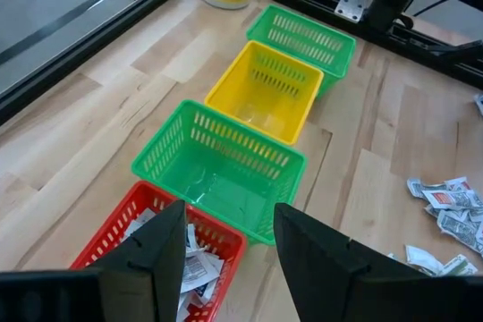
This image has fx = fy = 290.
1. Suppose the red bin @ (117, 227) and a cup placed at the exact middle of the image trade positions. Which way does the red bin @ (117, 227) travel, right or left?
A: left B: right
B
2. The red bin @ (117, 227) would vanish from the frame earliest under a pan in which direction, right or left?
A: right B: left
A
